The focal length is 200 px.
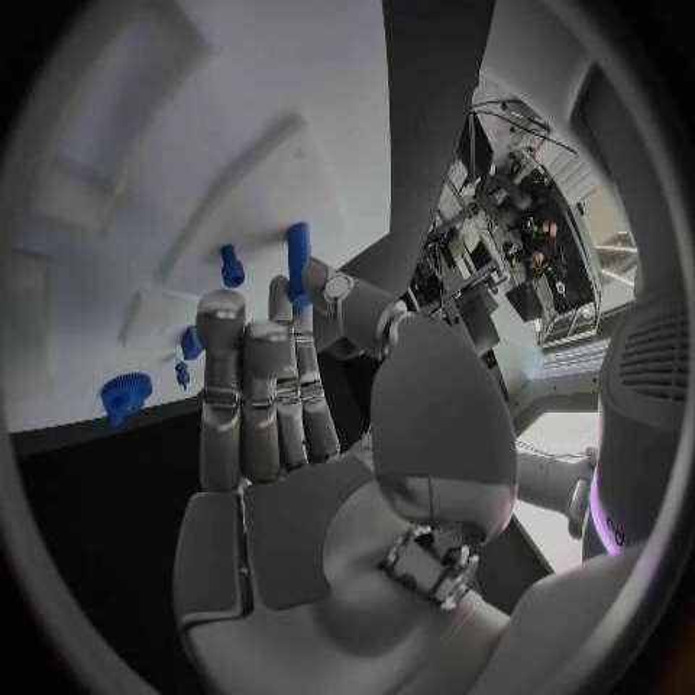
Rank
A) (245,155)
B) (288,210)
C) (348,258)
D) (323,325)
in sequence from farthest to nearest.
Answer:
(323,325)
(348,258)
(288,210)
(245,155)

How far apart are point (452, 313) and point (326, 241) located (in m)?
1.201

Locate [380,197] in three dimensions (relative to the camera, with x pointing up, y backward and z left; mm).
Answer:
(107, -153, -34)

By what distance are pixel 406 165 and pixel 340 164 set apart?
0.070m

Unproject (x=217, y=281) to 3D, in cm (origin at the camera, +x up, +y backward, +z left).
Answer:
(3.9, -12.4, 9.2)

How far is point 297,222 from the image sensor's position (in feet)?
0.412

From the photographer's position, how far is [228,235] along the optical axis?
97 millimetres

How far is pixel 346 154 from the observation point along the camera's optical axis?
0.325ft

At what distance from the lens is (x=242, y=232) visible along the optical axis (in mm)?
103

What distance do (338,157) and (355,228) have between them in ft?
0.261

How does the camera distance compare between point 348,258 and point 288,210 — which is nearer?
point 288,210

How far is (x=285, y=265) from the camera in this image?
163 millimetres

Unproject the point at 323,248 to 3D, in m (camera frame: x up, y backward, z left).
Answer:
(0.074, -0.174, 0.017)

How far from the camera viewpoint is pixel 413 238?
0.273 meters

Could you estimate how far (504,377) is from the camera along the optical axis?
2984mm

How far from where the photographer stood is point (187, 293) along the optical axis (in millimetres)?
114

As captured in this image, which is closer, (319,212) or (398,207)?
(319,212)

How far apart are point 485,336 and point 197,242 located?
1504 millimetres

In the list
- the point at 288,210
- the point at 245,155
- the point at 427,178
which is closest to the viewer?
the point at 245,155

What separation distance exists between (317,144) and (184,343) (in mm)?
162

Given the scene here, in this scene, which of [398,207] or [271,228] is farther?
[398,207]

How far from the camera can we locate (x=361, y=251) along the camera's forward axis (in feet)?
0.733

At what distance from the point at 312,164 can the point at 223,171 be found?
0.162 ft
